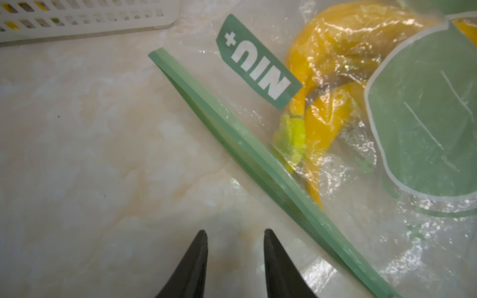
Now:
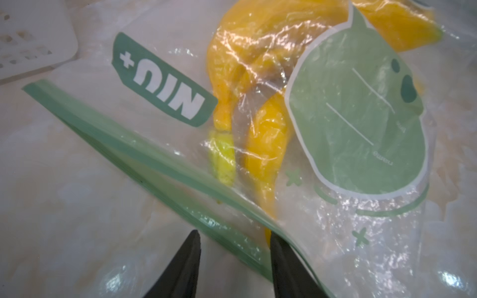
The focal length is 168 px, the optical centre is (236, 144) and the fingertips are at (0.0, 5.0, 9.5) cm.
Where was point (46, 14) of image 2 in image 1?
out of view
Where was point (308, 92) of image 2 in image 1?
[389, 88]
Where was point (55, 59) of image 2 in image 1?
[160, 22]
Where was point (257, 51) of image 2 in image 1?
[348, 45]
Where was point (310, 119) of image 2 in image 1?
[385, 115]
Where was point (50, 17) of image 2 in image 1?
out of view
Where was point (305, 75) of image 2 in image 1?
[391, 71]
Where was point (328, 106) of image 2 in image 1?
[405, 105]
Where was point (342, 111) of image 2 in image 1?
[418, 112]
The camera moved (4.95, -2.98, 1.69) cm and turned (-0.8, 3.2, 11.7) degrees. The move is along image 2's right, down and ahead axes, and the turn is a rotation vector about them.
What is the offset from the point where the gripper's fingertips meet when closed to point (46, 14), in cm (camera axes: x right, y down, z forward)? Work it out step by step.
In image 1: out of view, so can't triangulate
Depth ≈ 12.4 cm
Right of the camera ≈ -14.1 cm
Down from the camera ≈ -9.1 cm
From the fingertips = (right, down, depth) − fingertips = (-14.1, -9.1, 12.4) − (0.0, 5.0, 9.5) = (-14.1, -14.1, 2.9) cm
Between the fingers? no
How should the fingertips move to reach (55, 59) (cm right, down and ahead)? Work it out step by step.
In image 1: (160, 22)
Lens distortion: small
Corrected for the turn = (160, 22) rotated by (0.8, -3.2, -11.7) degrees = (123, 34)
Parallax in x = 123 − 55 = 68 px
Pixels from centre = 123 − 236 = -113 px
Depth = (focal length × move right − pixels from centre × move ahead) ÷ parallax = (168 × 4.95 − (-113) × 1.69) ÷ 68 = (831.6 − (-190.97)) ÷ 68 = 1022.57 ÷ 68 = 15.0 cm
Right of the camera ≈ -16.3 cm
Down from the camera ≈ -7.2 cm
From the fingertips = (right, down, depth) − fingertips = (-16.3, -7.2, 15.0) − (0.0, 5.0, 9.5) = (-16.3, -12.2, 5.5) cm
Between the fingers? no
